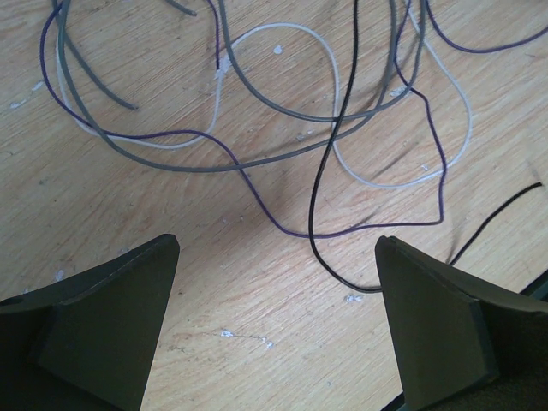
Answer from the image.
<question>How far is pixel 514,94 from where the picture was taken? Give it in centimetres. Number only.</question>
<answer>22.7</answer>
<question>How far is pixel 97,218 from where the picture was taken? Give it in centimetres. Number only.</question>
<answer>20.0</answer>
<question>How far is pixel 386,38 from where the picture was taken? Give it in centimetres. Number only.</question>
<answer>21.3</answer>
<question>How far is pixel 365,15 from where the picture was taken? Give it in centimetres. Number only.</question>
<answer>21.1</answer>
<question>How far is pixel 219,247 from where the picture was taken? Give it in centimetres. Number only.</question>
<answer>21.0</answer>
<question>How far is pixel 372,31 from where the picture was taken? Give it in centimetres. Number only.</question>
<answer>21.2</answer>
